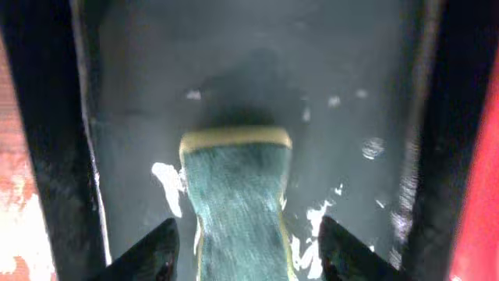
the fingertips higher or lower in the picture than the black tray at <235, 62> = lower
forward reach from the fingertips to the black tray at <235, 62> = 6 cm
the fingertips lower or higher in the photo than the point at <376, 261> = higher
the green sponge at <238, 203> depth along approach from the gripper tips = 2 cm
